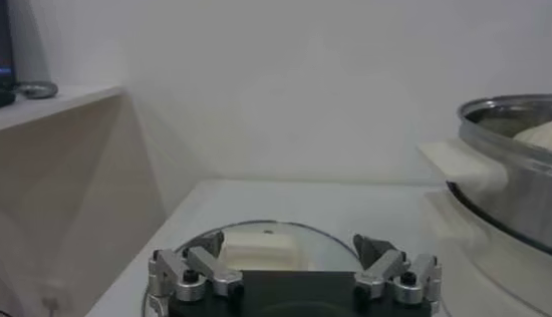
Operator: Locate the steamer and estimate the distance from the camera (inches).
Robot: (527, 175), 9.1 in
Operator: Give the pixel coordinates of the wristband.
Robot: No wristband in view, so I can't say.
